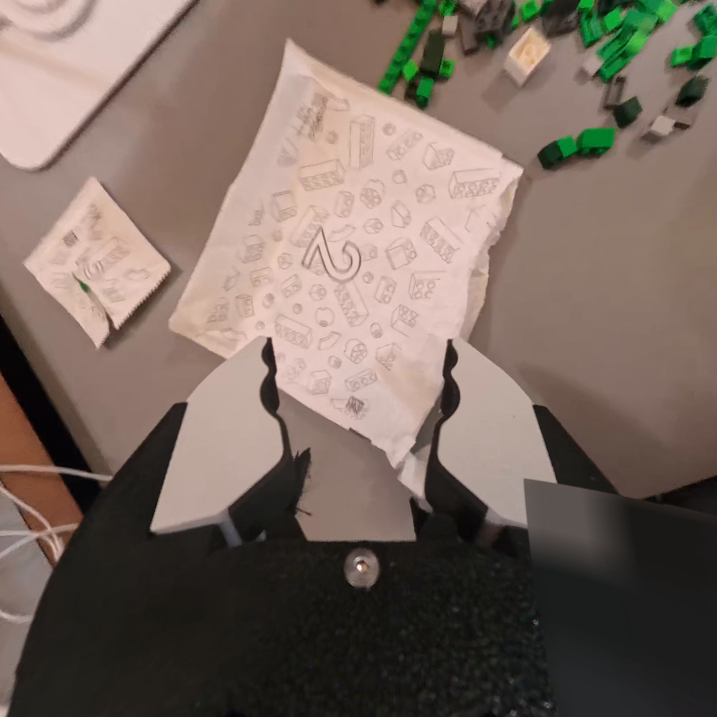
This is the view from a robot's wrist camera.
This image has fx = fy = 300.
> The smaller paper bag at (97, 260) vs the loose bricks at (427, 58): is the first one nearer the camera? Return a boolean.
False
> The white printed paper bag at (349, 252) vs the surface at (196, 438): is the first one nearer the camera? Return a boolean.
False
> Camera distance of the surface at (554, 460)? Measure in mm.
The camera is 72 millimetres from the surface at (554, 460).
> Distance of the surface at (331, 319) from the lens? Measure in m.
About 0.207 metres from the camera.
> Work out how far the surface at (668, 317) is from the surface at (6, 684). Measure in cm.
Best guess: 55.1 centimetres.
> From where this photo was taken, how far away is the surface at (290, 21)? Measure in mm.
The camera is 193 millimetres from the surface at (290, 21).
